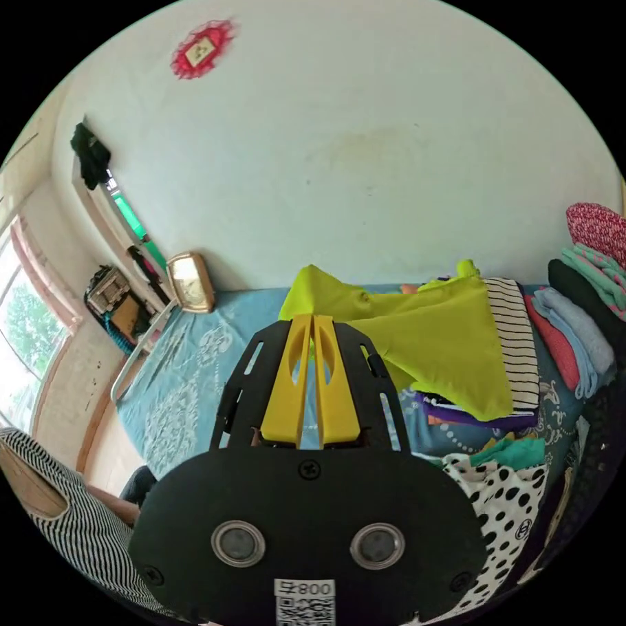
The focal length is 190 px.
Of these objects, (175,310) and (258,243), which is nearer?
(258,243)

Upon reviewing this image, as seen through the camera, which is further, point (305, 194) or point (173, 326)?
point (173, 326)

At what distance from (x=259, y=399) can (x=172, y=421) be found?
33.24 inches

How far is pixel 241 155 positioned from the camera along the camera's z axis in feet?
1.538

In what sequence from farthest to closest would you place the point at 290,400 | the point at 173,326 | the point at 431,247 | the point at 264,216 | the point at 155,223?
the point at 173,326
the point at 155,223
the point at 264,216
the point at 431,247
the point at 290,400

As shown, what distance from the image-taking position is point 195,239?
81.5 centimetres

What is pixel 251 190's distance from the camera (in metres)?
0.561

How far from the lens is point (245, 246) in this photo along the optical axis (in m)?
0.758

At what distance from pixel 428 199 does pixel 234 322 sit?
2.801 feet

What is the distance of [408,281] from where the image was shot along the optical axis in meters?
0.635

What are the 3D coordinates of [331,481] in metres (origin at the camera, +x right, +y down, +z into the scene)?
(0.005, 0.045, 0.040)

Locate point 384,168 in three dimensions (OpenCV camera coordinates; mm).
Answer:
(183, -374, 401)

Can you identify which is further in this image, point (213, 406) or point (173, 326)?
point (173, 326)

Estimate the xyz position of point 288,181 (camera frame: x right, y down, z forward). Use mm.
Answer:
(-72, -398, 506)

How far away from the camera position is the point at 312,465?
1.76 inches

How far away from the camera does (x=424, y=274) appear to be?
1.941 ft

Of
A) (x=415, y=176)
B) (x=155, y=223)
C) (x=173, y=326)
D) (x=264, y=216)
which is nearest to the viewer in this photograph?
(x=415, y=176)

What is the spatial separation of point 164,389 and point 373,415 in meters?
1.024

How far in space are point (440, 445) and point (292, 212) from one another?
2.490 feet

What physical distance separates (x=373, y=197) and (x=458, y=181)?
0.795 feet

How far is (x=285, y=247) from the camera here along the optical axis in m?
0.704

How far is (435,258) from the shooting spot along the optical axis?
535mm

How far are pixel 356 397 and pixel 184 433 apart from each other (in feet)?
2.569
